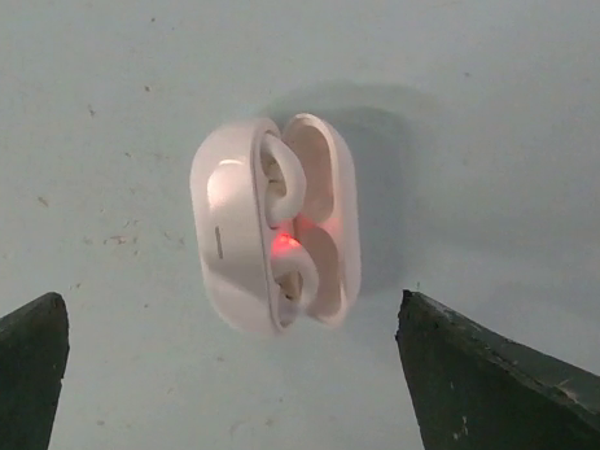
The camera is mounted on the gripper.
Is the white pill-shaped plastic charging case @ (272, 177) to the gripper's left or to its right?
right
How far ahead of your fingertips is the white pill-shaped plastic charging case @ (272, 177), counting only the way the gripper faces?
roughly 3.4 cm
